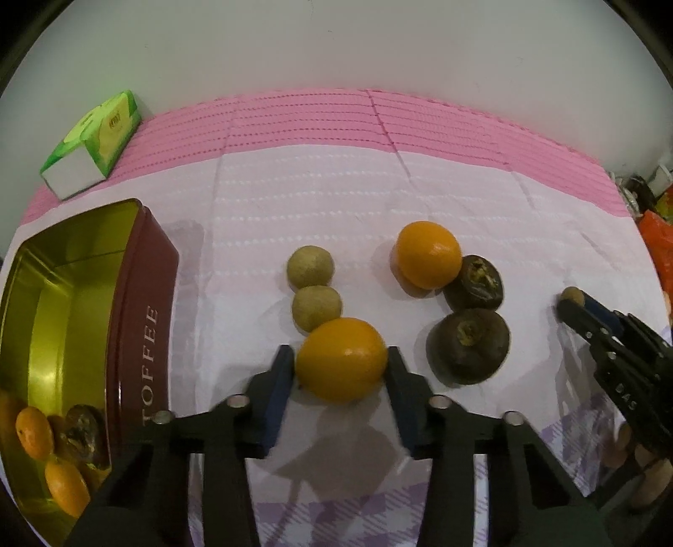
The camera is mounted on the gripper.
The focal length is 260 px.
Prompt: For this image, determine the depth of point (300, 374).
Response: Point (300, 374) sits about 0.106 meters away.

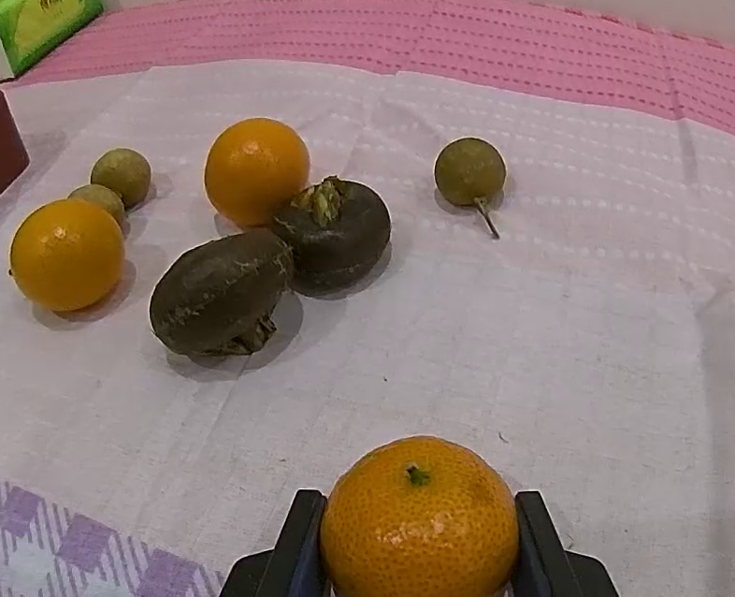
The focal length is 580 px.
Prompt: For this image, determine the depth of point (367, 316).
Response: Point (367, 316) sits about 0.166 meters away.

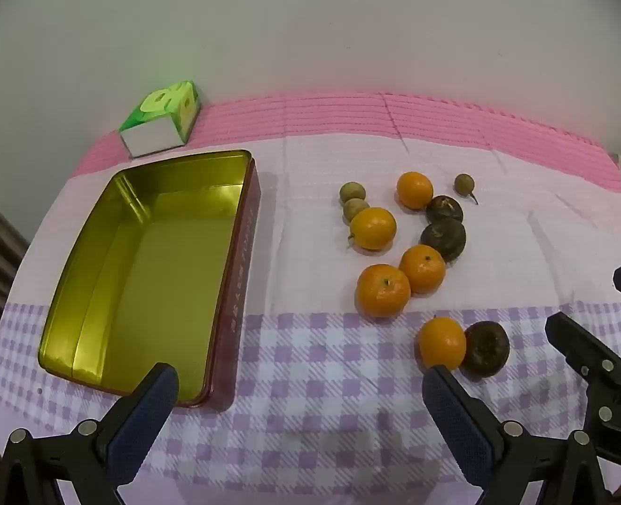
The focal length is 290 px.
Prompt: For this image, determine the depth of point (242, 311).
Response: Point (242, 311) sits about 0.224 meters away.

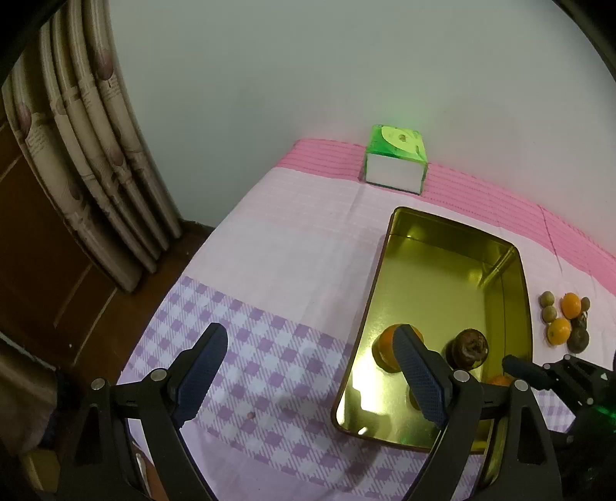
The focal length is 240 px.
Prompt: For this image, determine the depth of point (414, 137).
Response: Point (414, 137) sits about 0.345 meters away.

